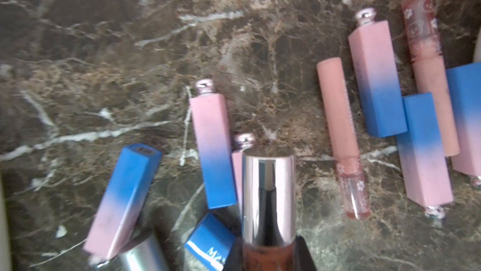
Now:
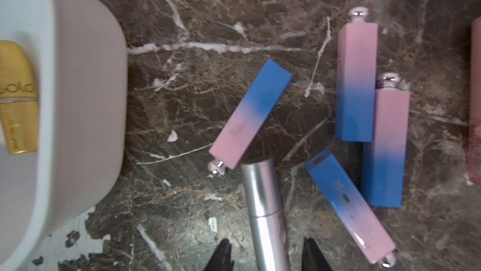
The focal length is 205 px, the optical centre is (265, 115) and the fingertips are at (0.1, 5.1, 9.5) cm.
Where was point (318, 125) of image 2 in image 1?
[199, 190]
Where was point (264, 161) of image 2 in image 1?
[143, 242]
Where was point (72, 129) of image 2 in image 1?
out of view
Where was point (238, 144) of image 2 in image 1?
[109, 236]
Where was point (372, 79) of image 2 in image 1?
[224, 145]
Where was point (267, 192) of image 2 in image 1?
out of view
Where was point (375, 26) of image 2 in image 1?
[216, 97]
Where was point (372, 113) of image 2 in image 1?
[231, 177]
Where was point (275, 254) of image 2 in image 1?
out of view
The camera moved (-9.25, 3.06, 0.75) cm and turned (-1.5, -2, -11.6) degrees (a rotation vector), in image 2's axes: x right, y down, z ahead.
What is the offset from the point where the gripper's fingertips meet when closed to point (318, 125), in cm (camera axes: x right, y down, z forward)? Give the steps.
Match in image 1: (199, 190)
Lens distortion: small
Without the rotation = (199, 190) rotated by (1.5, 2, 11.6) degrees = (194, 169)
Parallax in x = 194 - 318 = -124 px
Pixels from centre = 194 - 265 = -71 px
Depth = (focal length · move right - pixels from centre · move ahead) / parallax = (205 · (-9.25) - (-71) · 0.75) / (-124) = (-1896.25 - (-53.25)) / (-124) = -1843 / (-124) = 14.9 cm
Right of the camera = (x - centre x) · depth / focal length = (318 - 265) · 14.9 / 205 = 3.9 cm
Down from the camera = (y - centre y) · depth / focal length = (125 - 115) · 14.9 / 205 = 0.7 cm
Offset = (right, down, depth) - fingertips = (3.9, 0.7, 14.9) - (0.1, 5.1, 9.5) = (3.8, -4.4, 5.4) cm
If I closed now, would that point be between the fingertips? no
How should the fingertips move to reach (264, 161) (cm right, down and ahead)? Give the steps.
Match in image 1: (143, 242)
Lens distortion: small
Without the rotation = (143, 242) rotated by (1.5, 2, 11.6) degrees = (133, 207)
Parallax in x = 133 - 264 = -131 px
Pixels from centre = 133 - 265 = -132 px
Depth = (focal length · move right - pixels from centre · move ahead) / parallax = (205 · (-9.25) - (-132) · 0.75) / (-131) = (-1896.25 - (-99)) / (-131) = -1797.25 / (-131) = 13.7 cm
Right of the camera ≈ -0.1 cm
Down from the camera ≈ 2.8 cm
Offset = (right, down, depth) - fingertips = (-0.1, 2.8, 13.7) - (0.1, 5.1, 9.5) = (-0.2, -2.3, 4.2) cm
If I closed now, would that point be between the fingertips? no
